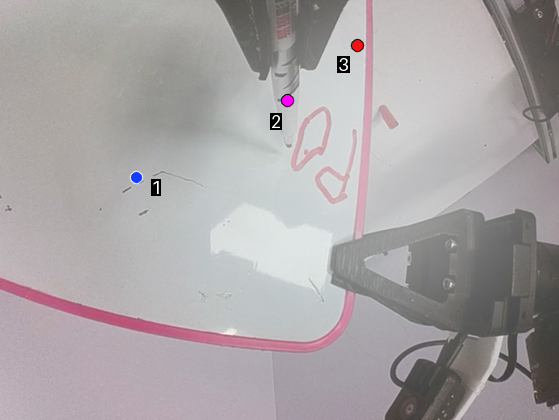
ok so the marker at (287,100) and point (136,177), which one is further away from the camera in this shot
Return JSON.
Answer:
{"answer": "point (136,177)"}
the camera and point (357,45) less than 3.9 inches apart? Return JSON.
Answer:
{"answer": false}
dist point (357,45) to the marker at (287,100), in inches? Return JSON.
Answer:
{"answer_in": 4.9}
